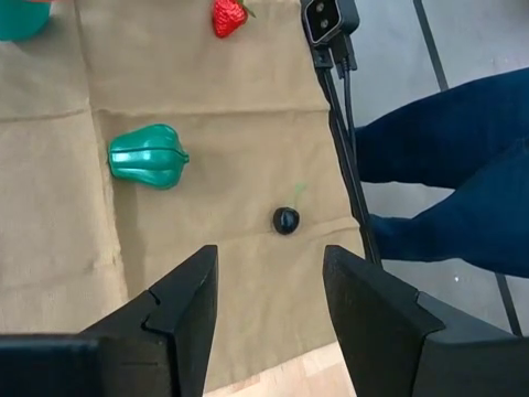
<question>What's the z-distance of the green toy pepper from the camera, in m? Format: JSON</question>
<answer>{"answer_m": 0.261}</answer>
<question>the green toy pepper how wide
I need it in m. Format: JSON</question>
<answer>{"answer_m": 0.058}</answer>
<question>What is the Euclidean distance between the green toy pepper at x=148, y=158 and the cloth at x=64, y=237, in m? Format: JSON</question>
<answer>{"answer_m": 0.082}</answer>
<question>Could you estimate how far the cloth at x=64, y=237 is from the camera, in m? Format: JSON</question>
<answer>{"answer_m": 0.254}</answer>
